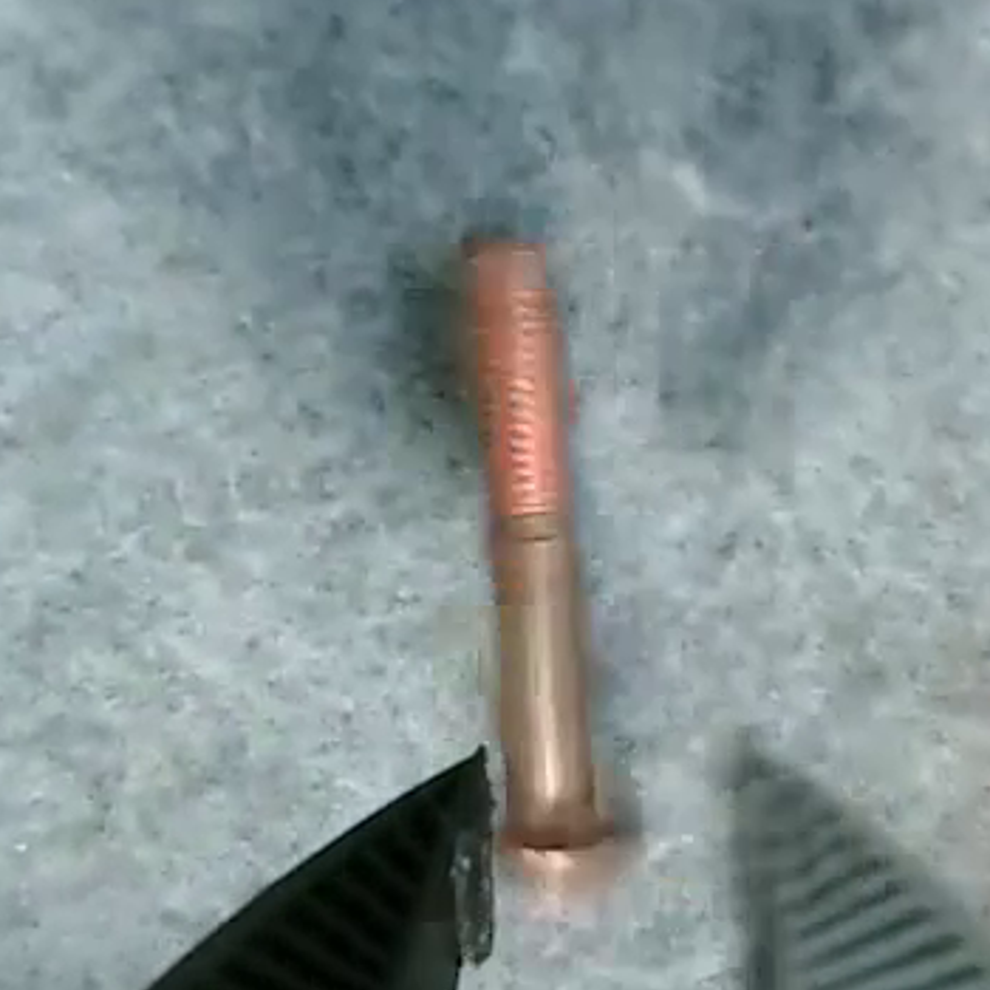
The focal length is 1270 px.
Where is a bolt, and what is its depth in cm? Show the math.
Position in the image: (521, 490)
Opposite edges: (498, 236), (560, 849)
Span in pixels = √((560 − 498)² + (849 − 236)²) = 616 px
Real span ≈ 7.3 cm
Distance = focal length × real span ÷ span in pixels = 1270 × 7.3 ÷ 616 = 15.1 cm
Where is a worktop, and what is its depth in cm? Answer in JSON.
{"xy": [7, 490], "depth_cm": 13.3}
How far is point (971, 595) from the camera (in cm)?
15.9
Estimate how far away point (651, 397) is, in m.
0.141
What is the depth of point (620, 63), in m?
0.126
